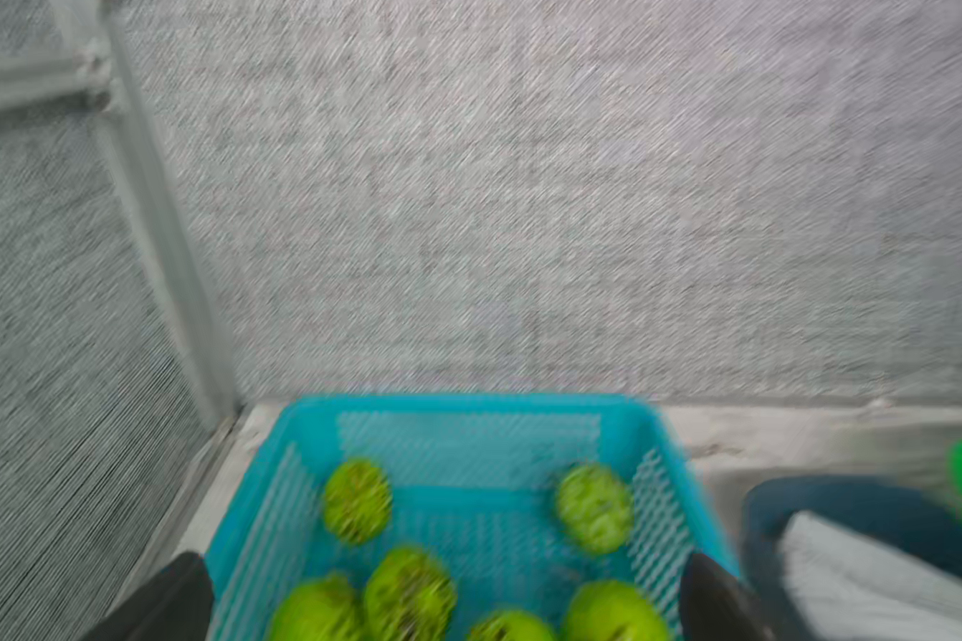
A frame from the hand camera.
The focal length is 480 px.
Q1. Are your fingers closer to the netted custard apple @ x=409, y=592 or the bare custard apple @ x=356, y=502?
1. the bare custard apple 2. the netted custard apple
A1. 2.

